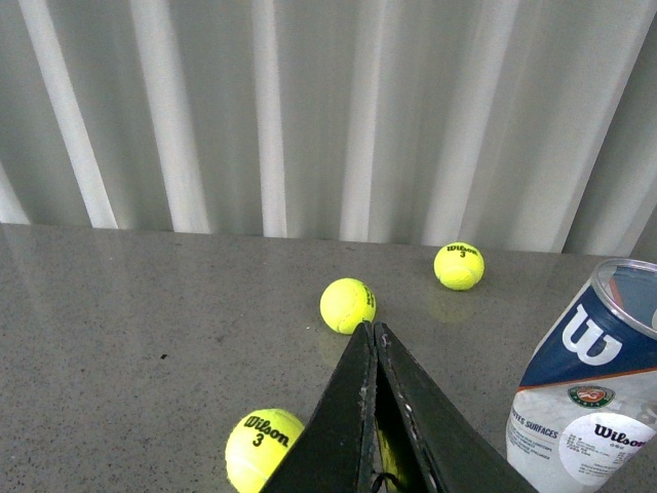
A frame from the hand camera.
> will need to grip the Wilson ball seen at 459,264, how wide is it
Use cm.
6.7
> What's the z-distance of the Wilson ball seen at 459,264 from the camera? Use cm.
56.5
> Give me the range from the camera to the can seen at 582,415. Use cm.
29.2
